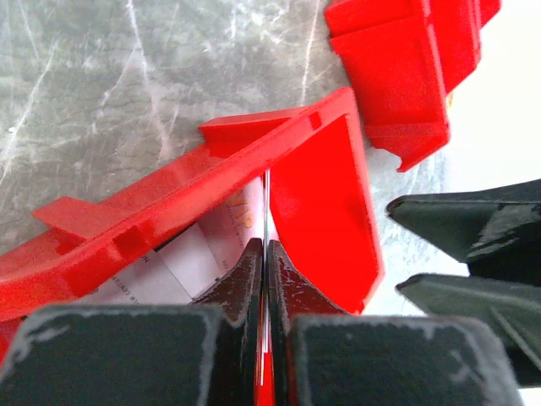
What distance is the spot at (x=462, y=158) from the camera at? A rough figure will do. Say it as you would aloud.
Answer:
Five hundred sixty-five millimetres.
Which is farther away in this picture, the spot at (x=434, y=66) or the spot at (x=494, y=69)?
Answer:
The spot at (x=494, y=69).
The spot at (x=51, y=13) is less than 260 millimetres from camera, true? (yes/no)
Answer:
Yes.
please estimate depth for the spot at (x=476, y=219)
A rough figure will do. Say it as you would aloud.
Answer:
One hundred sixty-six millimetres.
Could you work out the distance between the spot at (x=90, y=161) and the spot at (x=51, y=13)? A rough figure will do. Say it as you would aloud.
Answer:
Sixty millimetres.
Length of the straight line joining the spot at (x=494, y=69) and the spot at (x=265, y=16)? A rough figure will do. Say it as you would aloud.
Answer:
Four hundred eighty-three millimetres.
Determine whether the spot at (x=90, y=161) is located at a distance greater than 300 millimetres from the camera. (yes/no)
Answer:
No.
